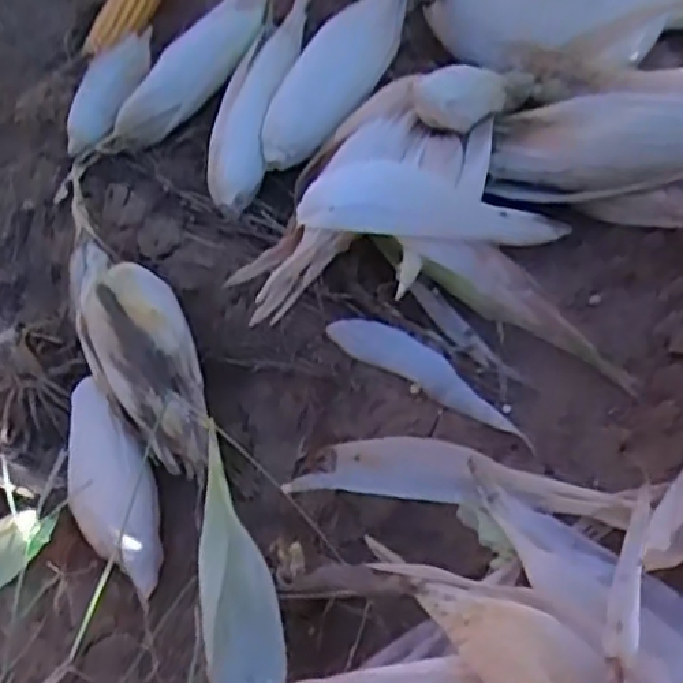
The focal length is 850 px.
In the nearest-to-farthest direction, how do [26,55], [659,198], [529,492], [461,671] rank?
[461,671] → [529,492] → [659,198] → [26,55]

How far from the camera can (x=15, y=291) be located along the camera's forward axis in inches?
29.63

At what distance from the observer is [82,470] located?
626 mm

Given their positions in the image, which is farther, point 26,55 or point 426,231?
point 26,55

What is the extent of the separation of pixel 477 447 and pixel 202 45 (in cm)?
40.9

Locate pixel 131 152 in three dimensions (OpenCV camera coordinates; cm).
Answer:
(-18.1, -16.3, 74.2)

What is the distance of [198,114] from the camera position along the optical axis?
0.785m

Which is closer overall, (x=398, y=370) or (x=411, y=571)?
(x=411, y=571)

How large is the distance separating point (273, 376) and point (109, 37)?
38.0 centimetres

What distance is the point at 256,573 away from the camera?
1.851 feet

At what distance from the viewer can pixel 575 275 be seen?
683 mm

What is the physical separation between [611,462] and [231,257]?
33.2 centimetres

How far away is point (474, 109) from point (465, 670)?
0.411 metres

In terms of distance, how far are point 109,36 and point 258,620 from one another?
55.3 cm

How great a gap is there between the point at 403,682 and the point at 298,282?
0.279m

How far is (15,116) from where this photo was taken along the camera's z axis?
802 mm

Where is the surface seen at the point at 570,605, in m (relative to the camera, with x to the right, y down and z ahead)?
(0.142, 0.164, 0.516)

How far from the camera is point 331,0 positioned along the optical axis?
0.832 metres

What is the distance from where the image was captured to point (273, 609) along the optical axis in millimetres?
573

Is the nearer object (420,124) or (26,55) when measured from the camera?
(420,124)

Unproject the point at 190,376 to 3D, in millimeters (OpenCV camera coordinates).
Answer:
(-111, 26, 627)

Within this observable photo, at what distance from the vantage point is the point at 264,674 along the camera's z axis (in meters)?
0.577

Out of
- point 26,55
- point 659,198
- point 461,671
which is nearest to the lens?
point 461,671
